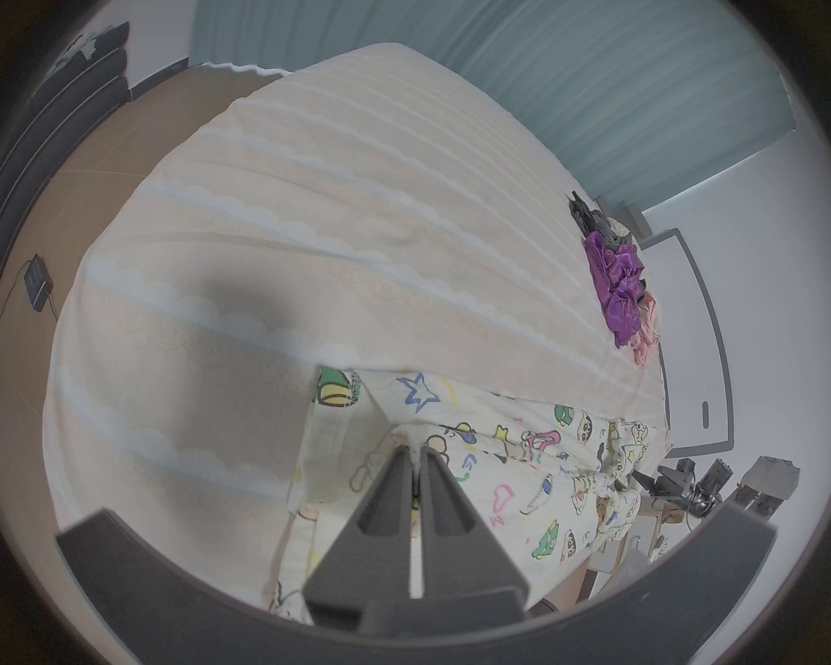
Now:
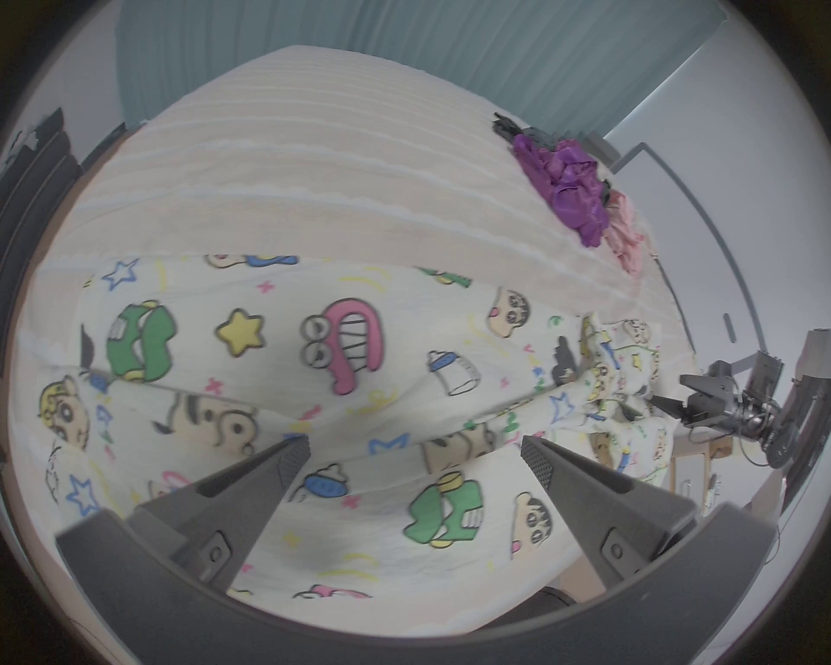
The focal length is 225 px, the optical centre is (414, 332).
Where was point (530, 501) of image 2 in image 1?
[570, 535]
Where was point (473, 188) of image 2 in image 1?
[570, 305]
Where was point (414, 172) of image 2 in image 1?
[545, 291]
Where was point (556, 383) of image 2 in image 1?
[596, 471]
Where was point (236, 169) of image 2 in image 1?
[435, 257]
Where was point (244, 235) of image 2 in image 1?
[466, 360]
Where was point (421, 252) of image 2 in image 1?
[551, 379]
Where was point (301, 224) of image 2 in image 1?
[498, 352]
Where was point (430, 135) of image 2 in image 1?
[544, 232]
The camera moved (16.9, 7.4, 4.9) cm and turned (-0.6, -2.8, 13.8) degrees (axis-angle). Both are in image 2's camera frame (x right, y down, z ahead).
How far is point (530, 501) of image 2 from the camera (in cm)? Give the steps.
In image 1: (570, 535)
Lens distortion: too large to triangulate
Depth by eye ≈ 11.5 cm
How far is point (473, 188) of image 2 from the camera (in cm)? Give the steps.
In image 1: (570, 305)
Lens distortion: too large to triangulate
Depth by eye ≈ 24.7 cm
